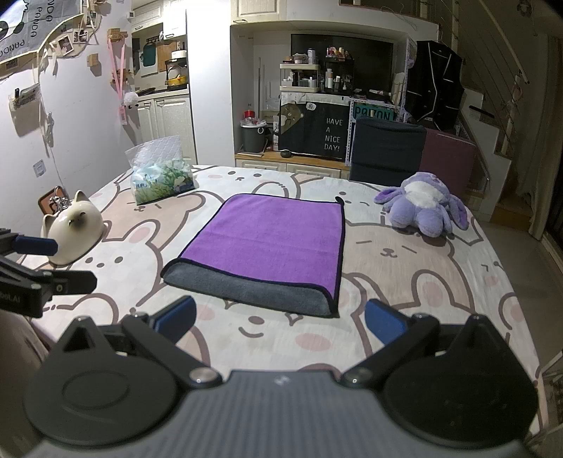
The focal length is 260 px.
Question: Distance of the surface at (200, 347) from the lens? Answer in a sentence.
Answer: The depth is 33.1 centimetres.

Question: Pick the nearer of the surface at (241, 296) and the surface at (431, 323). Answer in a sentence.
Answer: That's the surface at (431, 323).

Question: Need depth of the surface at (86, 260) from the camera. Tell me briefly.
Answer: 46.1 centimetres from the camera.

